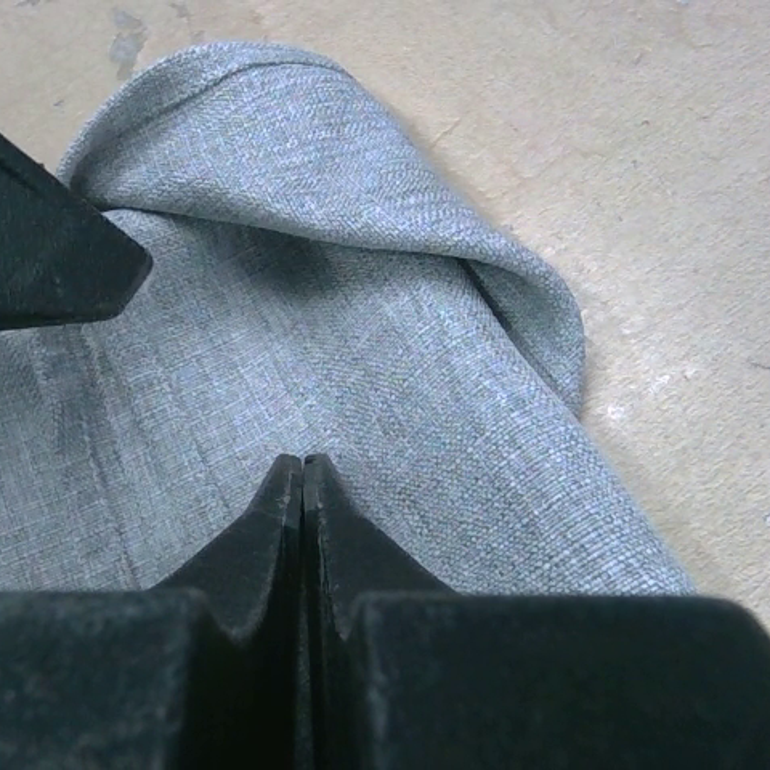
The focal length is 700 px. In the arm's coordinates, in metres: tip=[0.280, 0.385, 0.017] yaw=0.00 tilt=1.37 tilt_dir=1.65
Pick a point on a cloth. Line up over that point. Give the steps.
Cloth: at (345, 328)
Spot straight below the gripper: (318, 481)
Error right in the picture ≈ 0.013 m
Error up in the picture ≈ 0.029 m
Picture right, in the arm's axes = (cos(yaw), sin(yaw)) = (cos(0.00), sin(0.00)) = (1.000, 0.000)
Picture up, in the arm's axes = (-sin(yaw), cos(yaw)) = (0.000, 1.000)
Move = error right × picture right + error up × picture up = 0.013 × (1.000, 0.000) + 0.029 × (0.000, 1.000) = (0.013, 0.029) m
Goal = tip + move = (0.280, 0.385) + (0.013, 0.029) = (0.293, 0.414) m
Distance to move = √(0.013² + 0.029²) = 0.032 m
Lined up already (within 0.02 m)? 0.032 ≥ 0.02, so no
